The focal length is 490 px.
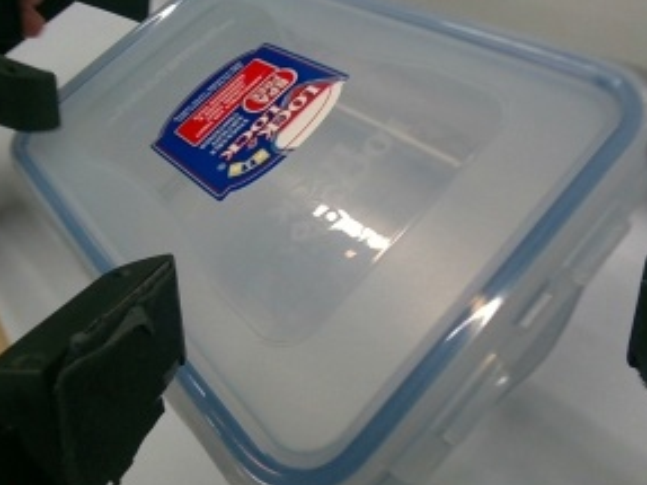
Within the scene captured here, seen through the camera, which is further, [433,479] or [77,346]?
[433,479]

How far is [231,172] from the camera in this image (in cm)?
14.2

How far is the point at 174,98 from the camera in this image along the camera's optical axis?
0.17 meters

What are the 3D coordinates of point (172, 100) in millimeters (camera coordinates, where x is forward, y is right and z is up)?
(168, -50, 48)

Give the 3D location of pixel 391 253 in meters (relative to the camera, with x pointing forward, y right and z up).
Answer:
(0.111, 0.016, -0.003)

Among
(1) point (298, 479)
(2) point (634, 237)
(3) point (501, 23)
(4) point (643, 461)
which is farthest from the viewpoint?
(3) point (501, 23)

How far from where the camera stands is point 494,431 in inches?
5.60

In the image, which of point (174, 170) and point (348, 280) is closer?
point (348, 280)

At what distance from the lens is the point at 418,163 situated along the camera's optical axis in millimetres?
121

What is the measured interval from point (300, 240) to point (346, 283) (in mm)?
18

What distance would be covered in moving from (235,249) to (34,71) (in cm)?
10.0

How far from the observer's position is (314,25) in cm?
16.3

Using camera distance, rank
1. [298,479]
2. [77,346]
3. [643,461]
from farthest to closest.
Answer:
[643,461] → [298,479] → [77,346]

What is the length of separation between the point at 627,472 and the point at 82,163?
18.9 cm

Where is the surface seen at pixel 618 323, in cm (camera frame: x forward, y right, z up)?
(14.5, 9.2, -2.5)

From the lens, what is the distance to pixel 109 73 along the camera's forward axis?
0.19 m

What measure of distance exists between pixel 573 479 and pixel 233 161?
130 millimetres

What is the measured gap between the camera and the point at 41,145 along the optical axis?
0.602ft

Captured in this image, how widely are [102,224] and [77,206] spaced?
15mm

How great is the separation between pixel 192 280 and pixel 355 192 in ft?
0.16

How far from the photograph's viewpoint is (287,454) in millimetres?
97

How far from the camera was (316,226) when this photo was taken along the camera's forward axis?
122 millimetres

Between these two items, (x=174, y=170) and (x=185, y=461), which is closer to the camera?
(x=174, y=170)
